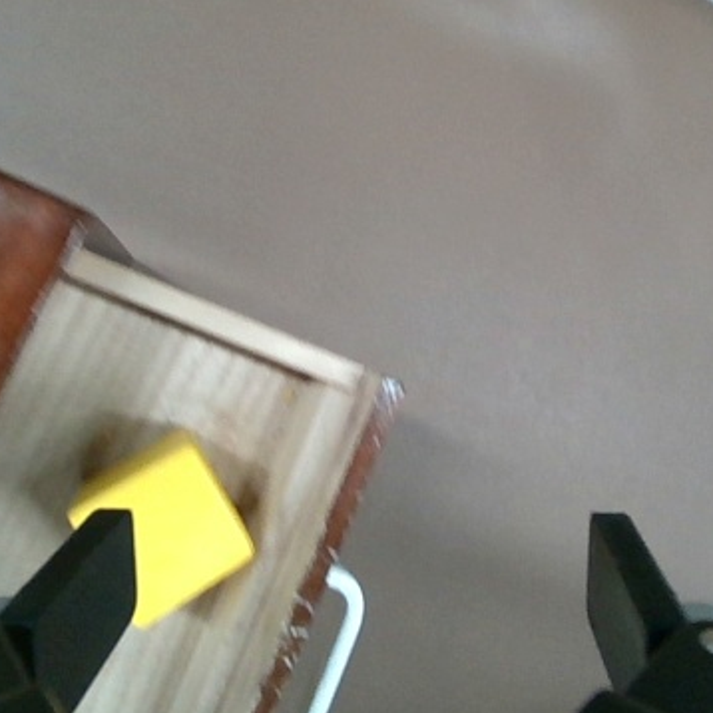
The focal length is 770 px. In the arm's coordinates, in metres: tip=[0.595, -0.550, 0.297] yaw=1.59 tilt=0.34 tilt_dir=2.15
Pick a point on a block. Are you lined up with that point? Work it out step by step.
Block: at (166, 528)
Spot straight below the gripper: (268, 441)
Gap right in the image ≈ -0.042 m
Gap up in the image ≈ -0.023 m
Image right, in the arm's axes = (cos(yaw), sin(yaw)) = (cos(1.59), sin(1.59)) = (-0.019, 1.000)
Image up, in the arm's axes = (-sin(yaw), cos(yaw)) = (-1.000, -0.019)
Move = gap right × image right + gap up × image up = -0.042 × (-0.019, 1.000) + (-0.023) × (-1.000, -0.019) = (0.024, -0.042) m
Target = tip + move = (0.595, -0.550) + (0.024, -0.042) = (0.619, -0.592) m
Length of the move = √(0.024² + (-0.042)²) = 0.048 m
Lined up (within 0.02 m)? 0.048 ≥ 0.02, so no
